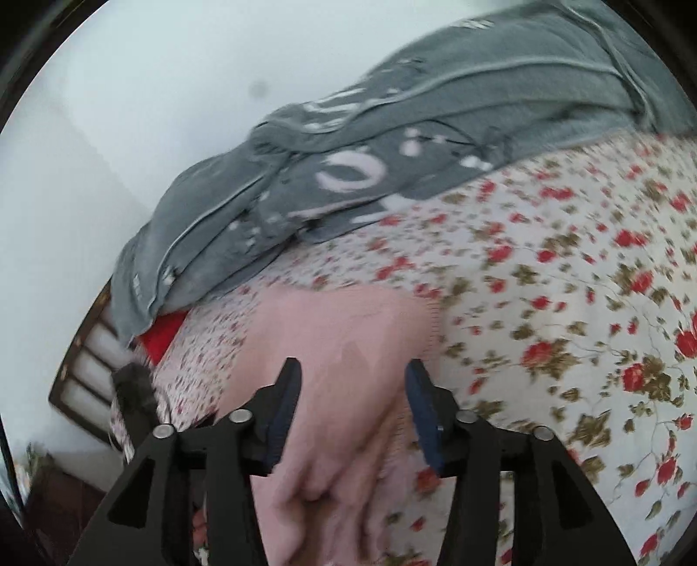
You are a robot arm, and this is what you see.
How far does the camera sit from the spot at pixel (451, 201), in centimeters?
30.4 centimeters
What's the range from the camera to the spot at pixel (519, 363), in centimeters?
14.3 centimeters
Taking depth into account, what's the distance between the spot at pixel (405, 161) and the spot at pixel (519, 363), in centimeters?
28.3 centimeters
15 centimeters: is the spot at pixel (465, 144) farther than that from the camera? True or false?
True
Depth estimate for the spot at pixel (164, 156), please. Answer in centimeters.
73.9 centimeters
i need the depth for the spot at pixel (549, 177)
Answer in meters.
0.221 meters
